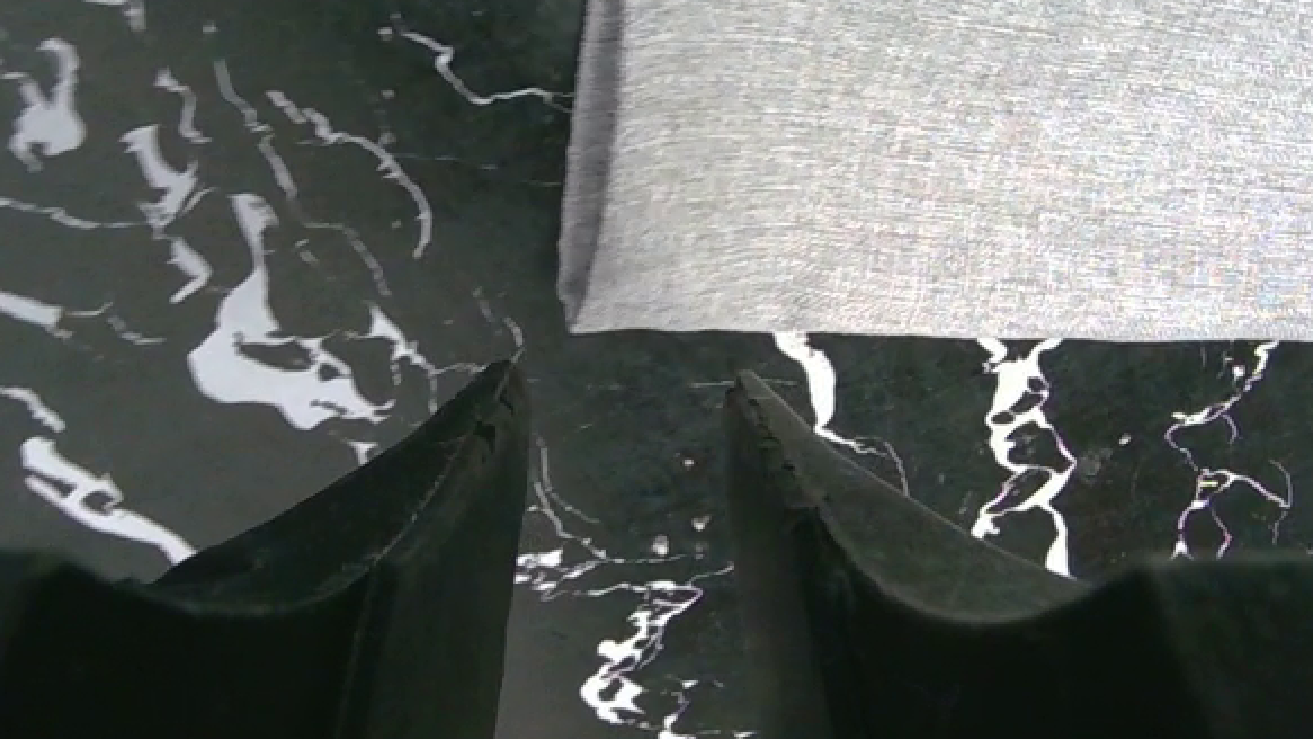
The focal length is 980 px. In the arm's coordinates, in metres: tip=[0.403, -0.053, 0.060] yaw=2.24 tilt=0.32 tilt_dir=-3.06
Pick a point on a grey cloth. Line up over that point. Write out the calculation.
Grey cloth: pixel (1007, 95)
Going straight down, the gripper lands at: (591, 264)
Gap right in the picture ≈ 0.081 m
Gap up in the picture ≈ 0.022 m
Picture right, in the arm's axes = (cos(yaw), sin(yaw)) = (cos(2.24), sin(2.24)) = (-0.620, 0.784)
Picture up, in the arm's axes = (-sin(yaw), cos(yaw)) = (-0.784, -0.620)
Move = gap right * picture right + gap up * picture up = 0.081 * (-0.620, 0.784) + 0.022 * (-0.784, -0.620) = (-0.067, 0.050) m
Target = tip + move = (0.403, -0.053) + (-0.067, 0.050) = (0.336, -0.003) m
Length of the move = sqrt((-0.067)^2 + 0.050^2) = 0.084 m
Already lined up (within 0.02 m)? 0.084 >= 0.02, so no
